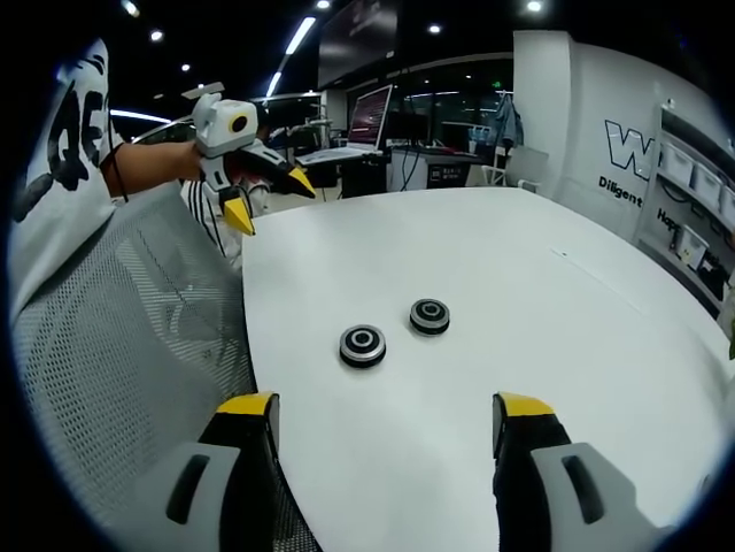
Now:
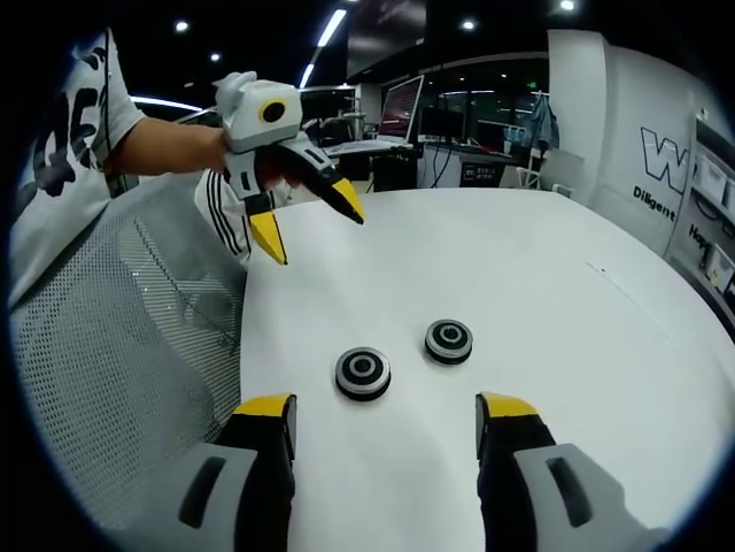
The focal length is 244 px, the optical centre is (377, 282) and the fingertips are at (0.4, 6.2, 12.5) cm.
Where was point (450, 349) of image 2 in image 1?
[431, 320]
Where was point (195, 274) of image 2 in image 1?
[197, 281]
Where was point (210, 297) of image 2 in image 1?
[212, 303]
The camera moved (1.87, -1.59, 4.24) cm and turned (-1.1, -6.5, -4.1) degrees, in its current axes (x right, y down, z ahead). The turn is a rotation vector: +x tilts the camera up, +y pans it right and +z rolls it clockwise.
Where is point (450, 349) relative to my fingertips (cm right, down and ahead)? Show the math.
In image 1: (431, 320)
Lens distortion: too large to triangulate
Depth by eye ≈ 19.1 cm
Right of the camera ≈ 6.1 cm
Down from the camera ≈ 5.6 cm
Offset = (right, down, depth) - fingertips = (6.1, 5.6, 19.1) - (0.4, 6.2, 12.5) = (5.7, -0.6, 6.6) cm
Between the fingers? no
